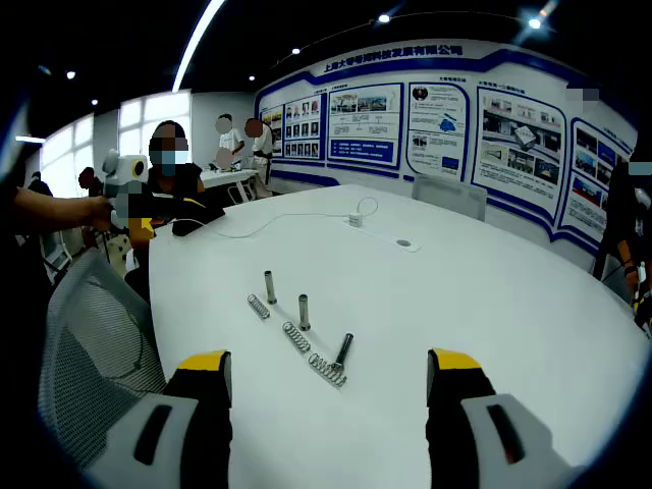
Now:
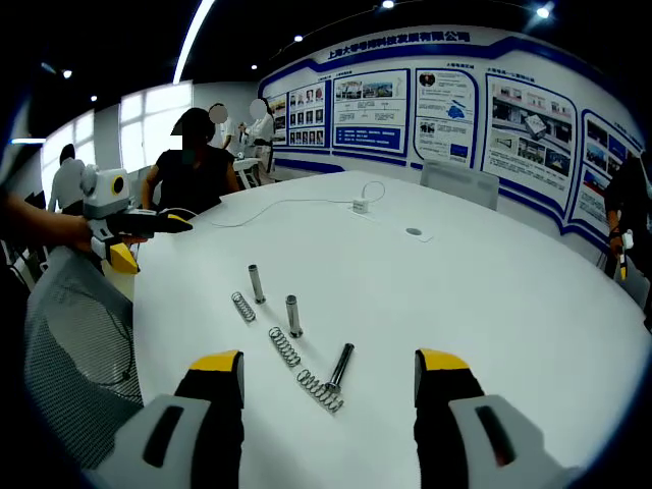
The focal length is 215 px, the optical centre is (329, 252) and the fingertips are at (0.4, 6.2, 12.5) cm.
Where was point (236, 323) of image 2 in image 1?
[252, 320]
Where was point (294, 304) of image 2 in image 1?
[306, 301]
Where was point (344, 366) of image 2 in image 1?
[347, 350]
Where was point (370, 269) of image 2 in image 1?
[366, 276]
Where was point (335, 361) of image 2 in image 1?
[339, 346]
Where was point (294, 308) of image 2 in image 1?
[305, 305]
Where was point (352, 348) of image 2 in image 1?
[352, 337]
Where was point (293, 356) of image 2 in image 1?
[305, 343]
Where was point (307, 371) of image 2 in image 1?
[316, 354]
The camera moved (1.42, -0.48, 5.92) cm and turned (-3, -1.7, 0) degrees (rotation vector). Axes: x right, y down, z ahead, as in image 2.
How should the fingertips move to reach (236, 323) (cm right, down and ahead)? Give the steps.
In image 1: (252, 320)
Lens distortion: too large to triangulate
Depth by eye ≈ 25.1 cm
Right of the camera ≈ -12.1 cm
Down from the camera ≈ 9.3 cm
Offset = (right, down, depth) - fingertips = (-12.1, 9.3, 25.1) - (0.4, 6.2, 12.5) = (-12.5, 3.1, 12.6) cm
Is that point where the fingertips would close? no
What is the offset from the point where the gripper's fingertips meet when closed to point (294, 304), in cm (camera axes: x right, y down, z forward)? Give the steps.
In image 1: (306, 301)
Lens distortion: small
With the camera's turn undone = (306, 301) rotated by (3, 1.7, 0) degrees = (313, 289)
Parallax in x = 313 - 294 = 19 px
Pixels from centre = 313 - 329 = -16 px
Depth = (focal length * move right - pixels from centre * move ahead) / parallax = (215 * 1.42 - (-16) * 5.92) / 19 = (305.3 - (-94.72)) / 19 = 400.02 / 19 = 21.1 cm
Right of the camera = (x - centre x) * depth / focal length = (294 - 329) * 21.1 / 215 = -3.4 cm
Down from the camera = (y - centre y) * depth / focal length = (304 - 252) * 21.1 / 215 = 5.1 cm
Offset = (right, down, depth) - fingertips = (-3.4, 5.1, 21.1) - (0.4, 6.2, 12.5) = (-3.8, -1.1, 8.6) cm
Is that point where the fingertips would close? no
